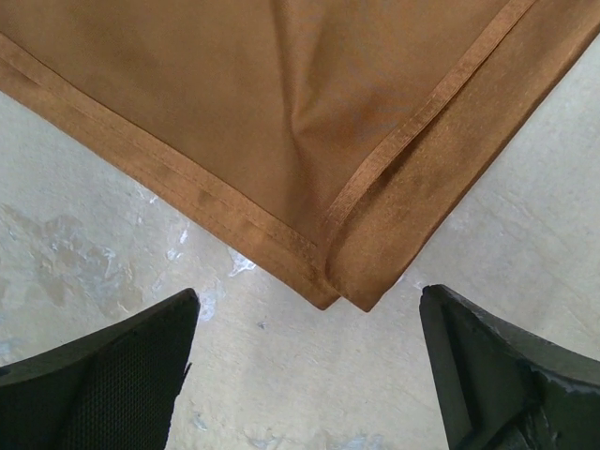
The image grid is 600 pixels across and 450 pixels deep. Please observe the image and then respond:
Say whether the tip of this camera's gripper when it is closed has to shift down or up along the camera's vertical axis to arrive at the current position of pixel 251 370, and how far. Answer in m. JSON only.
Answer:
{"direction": "down", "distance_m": 0.051}

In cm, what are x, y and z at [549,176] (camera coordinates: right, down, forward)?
(11.5, -2.2, 17.5)

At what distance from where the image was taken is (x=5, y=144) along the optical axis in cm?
18.9

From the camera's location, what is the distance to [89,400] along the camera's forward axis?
89 millimetres

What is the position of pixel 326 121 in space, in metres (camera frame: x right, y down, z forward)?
(0.011, -0.043, 0.168)

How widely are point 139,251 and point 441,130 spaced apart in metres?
0.149

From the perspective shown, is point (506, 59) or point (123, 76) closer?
point (506, 59)

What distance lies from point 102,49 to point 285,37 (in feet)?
0.248

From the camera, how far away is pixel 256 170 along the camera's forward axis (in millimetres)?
183

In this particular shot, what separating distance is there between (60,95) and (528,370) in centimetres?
19.9

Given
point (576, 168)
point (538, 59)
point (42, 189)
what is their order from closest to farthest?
1. point (538, 59)
2. point (576, 168)
3. point (42, 189)

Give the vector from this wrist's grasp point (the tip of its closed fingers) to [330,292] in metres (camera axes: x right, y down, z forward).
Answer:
(0.009, 0.006, 0.044)

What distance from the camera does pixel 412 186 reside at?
16.7cm

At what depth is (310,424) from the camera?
22.6 cm

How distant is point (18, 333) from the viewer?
0.219 m

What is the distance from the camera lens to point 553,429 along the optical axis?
6.8 centimetres

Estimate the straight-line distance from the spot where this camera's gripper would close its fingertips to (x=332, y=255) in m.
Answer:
0.035

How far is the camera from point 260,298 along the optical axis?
0.668ft

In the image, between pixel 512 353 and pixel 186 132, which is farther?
pixel 186 132

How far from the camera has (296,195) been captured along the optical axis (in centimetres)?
18.3

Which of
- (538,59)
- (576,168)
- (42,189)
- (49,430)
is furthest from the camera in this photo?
(42,189)

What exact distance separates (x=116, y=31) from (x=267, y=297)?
0.133 meters

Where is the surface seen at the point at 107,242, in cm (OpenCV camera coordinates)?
(-9.1, 0.8, 20.0)

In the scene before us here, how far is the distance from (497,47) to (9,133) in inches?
8.27

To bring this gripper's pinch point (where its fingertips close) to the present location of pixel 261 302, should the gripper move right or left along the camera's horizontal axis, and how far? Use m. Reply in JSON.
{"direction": "left", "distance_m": 0.025}
